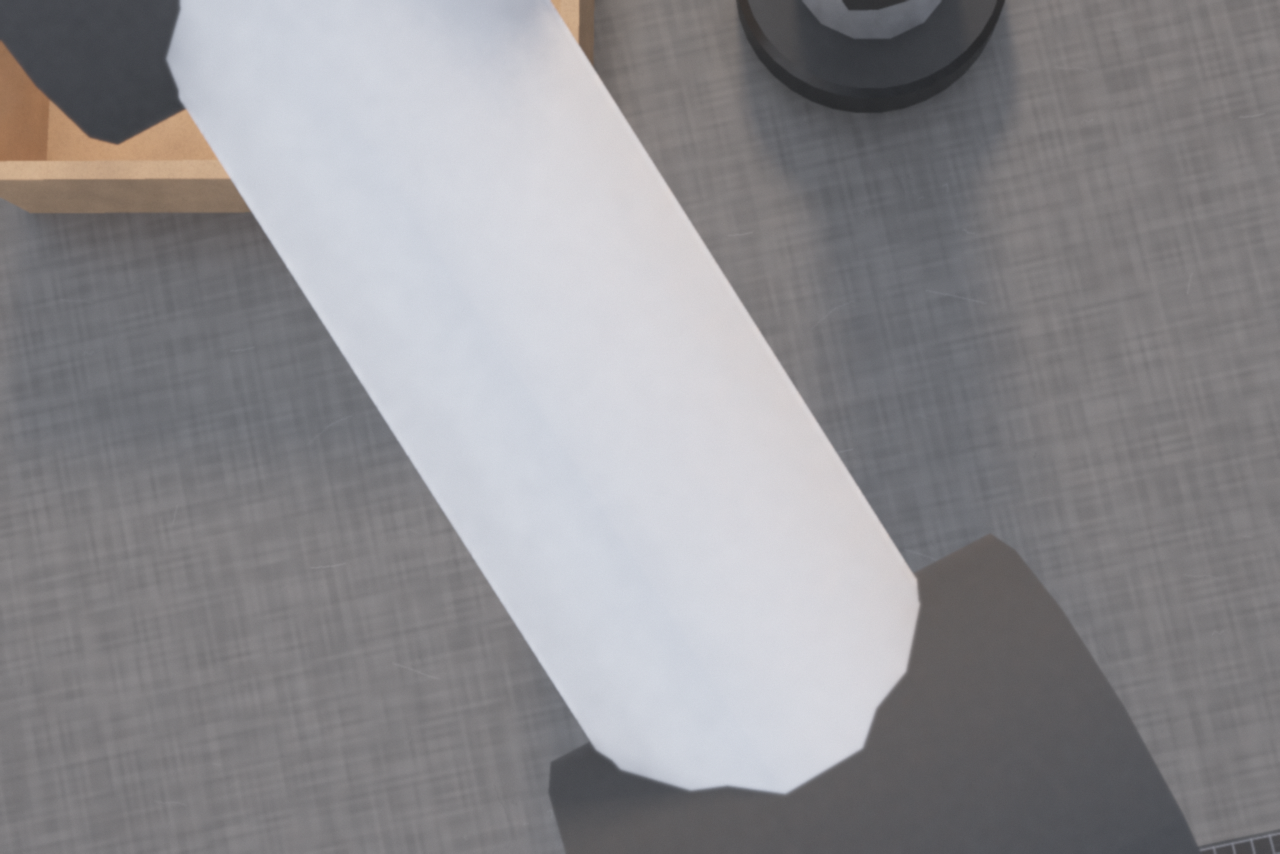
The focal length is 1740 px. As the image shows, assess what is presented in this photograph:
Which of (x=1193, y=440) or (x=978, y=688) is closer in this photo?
(x=978, y=688)

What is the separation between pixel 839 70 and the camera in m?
0.87

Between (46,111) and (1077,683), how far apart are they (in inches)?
30.71

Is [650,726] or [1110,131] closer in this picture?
[650,726]

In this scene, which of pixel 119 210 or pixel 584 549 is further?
pixel 119 210

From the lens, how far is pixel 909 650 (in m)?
0.29

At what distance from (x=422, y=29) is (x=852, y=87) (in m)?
0.61

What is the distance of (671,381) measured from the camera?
0.28 metres

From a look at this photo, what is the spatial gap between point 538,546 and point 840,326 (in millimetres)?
619

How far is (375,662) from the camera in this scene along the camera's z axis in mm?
891

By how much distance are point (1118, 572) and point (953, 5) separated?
295mm

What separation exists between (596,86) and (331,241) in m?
0.05

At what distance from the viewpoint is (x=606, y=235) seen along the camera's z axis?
0.29 metres

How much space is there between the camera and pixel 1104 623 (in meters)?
0.87

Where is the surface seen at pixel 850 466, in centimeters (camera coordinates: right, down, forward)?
(10.7, 2.0, 88.4)

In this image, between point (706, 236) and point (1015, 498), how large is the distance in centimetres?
20.7

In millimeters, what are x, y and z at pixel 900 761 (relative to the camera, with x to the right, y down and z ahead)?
(42, 54, 281)

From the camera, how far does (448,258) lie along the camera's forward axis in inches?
11.08

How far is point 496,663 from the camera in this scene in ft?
2.91

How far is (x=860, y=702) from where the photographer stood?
0.29 meters

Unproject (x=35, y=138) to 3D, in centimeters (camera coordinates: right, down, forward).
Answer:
(-31.6, -15.1, 91.1)
